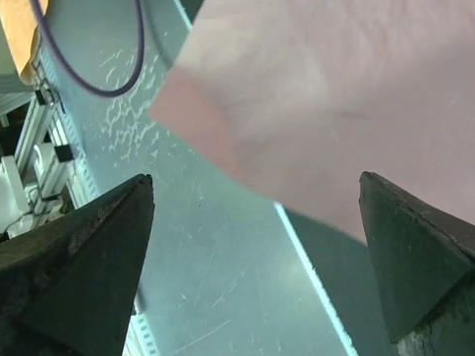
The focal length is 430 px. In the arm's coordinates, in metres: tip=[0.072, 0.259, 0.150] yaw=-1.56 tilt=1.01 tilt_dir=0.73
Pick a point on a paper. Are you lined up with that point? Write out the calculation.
Paper: at (430, 42)
Spot straight below the gripper: (431, 128)
Offset right in the image ≈ -0.003 m
Offset up in the image ≈ 0.048 m
Image right, in the arm's axes = (cos(yaw), sin(yaw)) = (cos(-1.56), sin(-1.56)) = (0.011, -1.000)
Image up, in the arm's axes = (-sin(yaw), cos(yaw)) = (1.000, 0.011)
Move = offset right × image right + offset up × image up = -0.003 × (0.011, -1.000) + 0.048 × (1.000, 0.011) = (0.048, 0.004) m
New position = tip + move = (0.072, 0.259) + (0.048, 0.004) = (0.120, 0.263) m
Distance to move = √(0.048² + 0.004²) = 0.048 m
Lined up (within 0.02 m)? 0.048 ≥ 0.02, so no
